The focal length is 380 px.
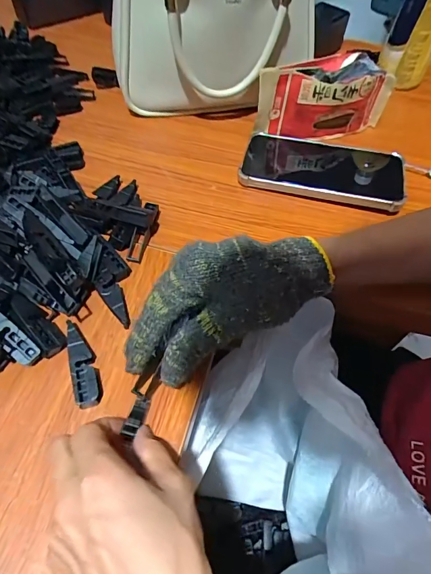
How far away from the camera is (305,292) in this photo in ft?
0.847

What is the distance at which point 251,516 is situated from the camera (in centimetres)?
48.7

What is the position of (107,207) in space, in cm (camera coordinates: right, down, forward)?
(-9.6, -7.0, 33.7)

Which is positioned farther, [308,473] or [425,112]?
[425,112]

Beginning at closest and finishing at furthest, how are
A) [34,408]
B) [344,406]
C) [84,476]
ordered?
[84,476], [34,408], [344,406]

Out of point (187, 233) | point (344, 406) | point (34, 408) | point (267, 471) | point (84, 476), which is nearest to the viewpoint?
point (84, 476)

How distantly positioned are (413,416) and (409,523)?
8.2 centimetres

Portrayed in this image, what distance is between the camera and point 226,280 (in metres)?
0.243

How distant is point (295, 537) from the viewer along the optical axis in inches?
16.95

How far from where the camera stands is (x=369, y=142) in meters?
0.459

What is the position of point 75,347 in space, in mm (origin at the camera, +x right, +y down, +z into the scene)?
(-103, 44, 279)

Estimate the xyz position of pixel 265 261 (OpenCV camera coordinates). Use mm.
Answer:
(33, -17, 247)

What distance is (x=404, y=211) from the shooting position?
40.6 cm

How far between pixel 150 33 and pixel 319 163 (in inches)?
9.31

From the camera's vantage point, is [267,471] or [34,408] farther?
[267,471]

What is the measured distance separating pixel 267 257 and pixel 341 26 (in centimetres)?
50.3

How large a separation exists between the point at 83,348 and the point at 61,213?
0.121 meters

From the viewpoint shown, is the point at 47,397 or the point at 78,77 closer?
the point at 47,397

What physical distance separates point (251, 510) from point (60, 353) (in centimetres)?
35.3

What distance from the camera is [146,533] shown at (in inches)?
6.79

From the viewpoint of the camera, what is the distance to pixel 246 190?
0.400m

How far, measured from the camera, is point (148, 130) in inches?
17.76

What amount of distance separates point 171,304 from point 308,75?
296 millimetres
